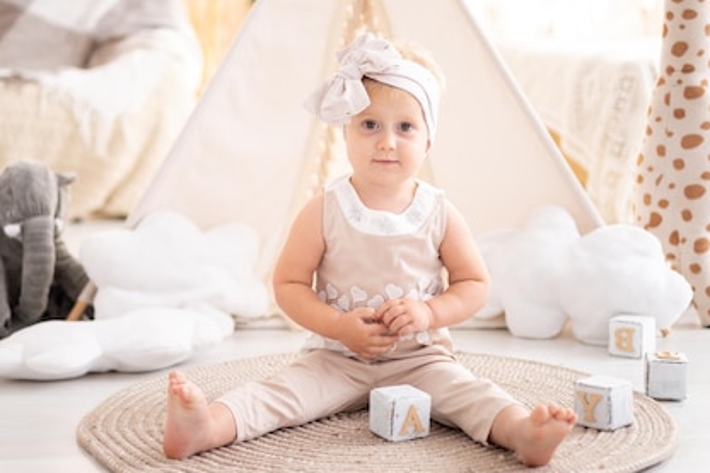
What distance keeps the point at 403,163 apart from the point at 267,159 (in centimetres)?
86

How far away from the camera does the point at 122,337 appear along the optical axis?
2046 millimetres

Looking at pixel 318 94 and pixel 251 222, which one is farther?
pixel 251 222

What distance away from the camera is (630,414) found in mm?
1707

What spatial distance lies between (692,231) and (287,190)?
827 mm

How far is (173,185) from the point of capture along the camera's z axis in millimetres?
2499

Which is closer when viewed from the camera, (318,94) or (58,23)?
(318,94)

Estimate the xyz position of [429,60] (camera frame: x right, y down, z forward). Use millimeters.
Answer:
(110, -260, 1801)

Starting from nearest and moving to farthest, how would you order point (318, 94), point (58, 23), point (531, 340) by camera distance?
1. point (318, 94)
2. point (531, 340)
3. point (58, 23)

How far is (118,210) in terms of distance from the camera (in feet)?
12.6

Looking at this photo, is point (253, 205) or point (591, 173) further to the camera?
point (591, 173)

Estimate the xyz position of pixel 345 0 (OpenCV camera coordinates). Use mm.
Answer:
(-20, -500, 2574)

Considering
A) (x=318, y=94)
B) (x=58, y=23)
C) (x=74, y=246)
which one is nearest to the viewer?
(x=318, y=94)

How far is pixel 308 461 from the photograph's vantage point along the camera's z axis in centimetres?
155

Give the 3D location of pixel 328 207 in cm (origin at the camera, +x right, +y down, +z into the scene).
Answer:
(-4, -4, 178)

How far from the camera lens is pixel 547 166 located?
244 centimetres

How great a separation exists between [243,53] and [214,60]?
4138 mm

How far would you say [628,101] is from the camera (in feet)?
11.0

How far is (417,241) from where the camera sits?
177cm

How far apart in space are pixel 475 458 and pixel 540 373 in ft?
1.55

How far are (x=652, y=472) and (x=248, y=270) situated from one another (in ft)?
3.64

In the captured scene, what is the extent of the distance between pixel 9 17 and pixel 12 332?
2287 millimetres

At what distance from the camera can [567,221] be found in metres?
2.38
